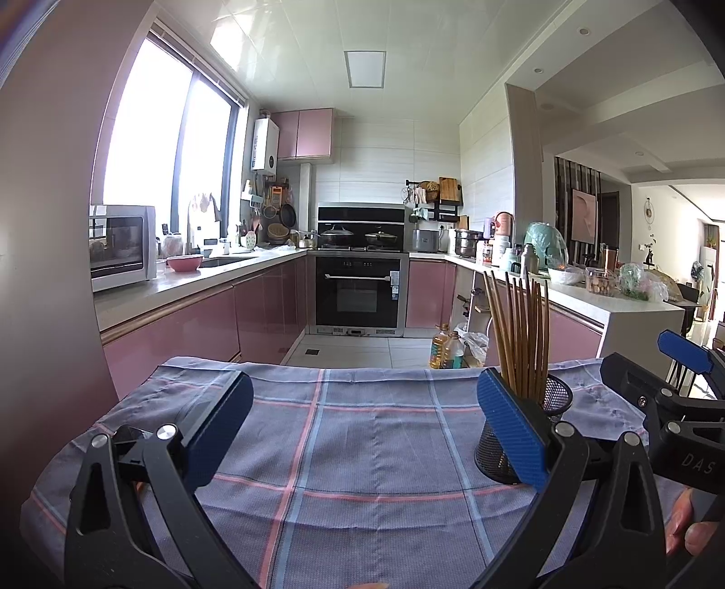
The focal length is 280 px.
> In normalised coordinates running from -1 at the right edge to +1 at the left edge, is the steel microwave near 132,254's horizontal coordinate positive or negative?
positive
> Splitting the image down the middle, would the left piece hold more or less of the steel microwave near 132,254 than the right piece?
more
